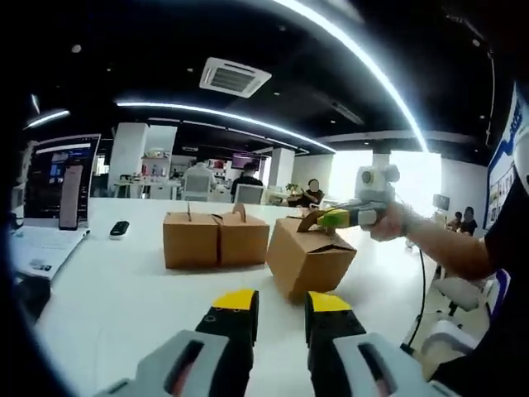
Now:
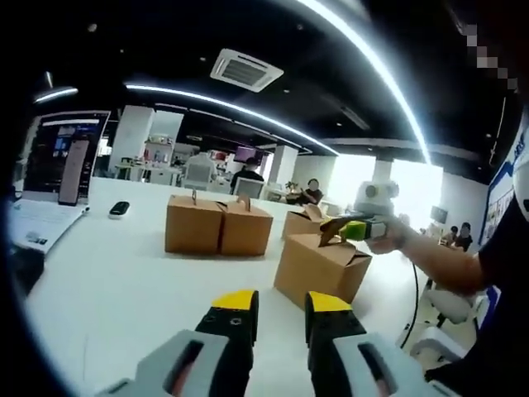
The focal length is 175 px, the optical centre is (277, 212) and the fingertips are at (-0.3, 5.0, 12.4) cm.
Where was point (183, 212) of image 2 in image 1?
[178, 229]
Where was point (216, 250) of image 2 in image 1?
[216, 262]
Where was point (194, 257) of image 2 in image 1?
[194, 271]
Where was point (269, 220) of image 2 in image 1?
[266, 228]
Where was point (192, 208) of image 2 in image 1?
[187, 225]
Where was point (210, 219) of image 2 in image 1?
[206, 233]
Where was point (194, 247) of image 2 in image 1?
[194, 262]
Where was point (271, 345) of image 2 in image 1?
[271, 344]
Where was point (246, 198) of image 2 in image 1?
[241, 209]
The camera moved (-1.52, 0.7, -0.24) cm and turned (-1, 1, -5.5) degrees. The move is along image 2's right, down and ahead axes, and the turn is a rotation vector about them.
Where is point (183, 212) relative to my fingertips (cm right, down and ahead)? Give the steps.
In image 1: (178, 229)
Lens distortion: too large to triangulate
Estimated depth ≈ 24.8 cm
Right of the camera ≈ -15.0 cm
Down from the camera ≈ -0.1 cm
From the fingertips = (right, down, depth) - fingertips = (-15.0, -0.1, 24.8) - (-0.3, 5.0, 12.4) = (-14.7, -5.1, 12.4) cm
Would closing now pinch that exact spot? no
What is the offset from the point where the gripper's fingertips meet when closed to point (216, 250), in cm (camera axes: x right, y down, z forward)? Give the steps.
In image 1: (216, 262)
Lens distortion: small
Without the rotation = (216, 262) rotated by (1, -1, 5.5) degrees = (208, 253)
Parallax in x = 208 - 216 = -8 px, too small to triangulate
Estimated depth ≈ 29.7 cm
Right of the camera ≈ -10.9 cm
Down from the camera ≈ 6.7 cm
From the fingertips = (right, down, depth) - fingertips = (-10.9, 6.7, 29.7) - (-0.3, 5.0, 12.4) = (-10.6, 1.7, 17.3) cm
Would closing now pinch that exact spot? no
